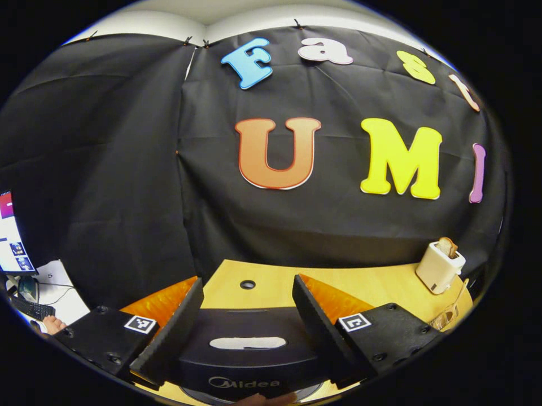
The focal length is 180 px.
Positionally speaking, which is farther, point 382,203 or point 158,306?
point 382,203

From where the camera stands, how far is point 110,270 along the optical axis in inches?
18.42

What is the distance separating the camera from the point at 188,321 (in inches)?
3.24

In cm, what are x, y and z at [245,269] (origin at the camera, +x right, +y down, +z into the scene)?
(-9.1, 28.3, 61.9)

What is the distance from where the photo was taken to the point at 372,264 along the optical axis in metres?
0.59

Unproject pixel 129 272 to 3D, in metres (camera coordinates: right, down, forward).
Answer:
(-0.599, 0.342, 0.535)

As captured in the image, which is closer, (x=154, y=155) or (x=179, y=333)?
(x=179, y=333)

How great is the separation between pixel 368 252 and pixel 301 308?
0.59 m

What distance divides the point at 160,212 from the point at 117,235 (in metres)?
0.22

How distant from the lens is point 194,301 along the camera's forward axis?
0.10 meters

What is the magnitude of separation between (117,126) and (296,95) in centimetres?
67.6

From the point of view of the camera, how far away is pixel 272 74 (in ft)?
1.72

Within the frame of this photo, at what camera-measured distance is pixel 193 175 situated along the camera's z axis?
2.133ft

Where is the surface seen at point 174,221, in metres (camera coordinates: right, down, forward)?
(-0.400, 0.090, 0.664)

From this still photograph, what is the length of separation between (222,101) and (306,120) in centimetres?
35.6

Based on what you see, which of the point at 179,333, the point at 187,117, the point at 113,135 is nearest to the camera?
the point at 179,333

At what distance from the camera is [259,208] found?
619 millimetres

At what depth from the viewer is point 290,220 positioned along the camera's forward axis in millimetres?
603

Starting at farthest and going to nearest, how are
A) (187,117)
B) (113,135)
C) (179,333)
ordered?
(187,117), (113,135), (179,333)

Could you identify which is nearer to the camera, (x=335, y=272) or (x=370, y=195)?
(x=370, y=195)

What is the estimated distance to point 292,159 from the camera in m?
0.57

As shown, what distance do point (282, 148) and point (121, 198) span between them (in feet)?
2.07

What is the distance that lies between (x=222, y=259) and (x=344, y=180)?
2.037ft
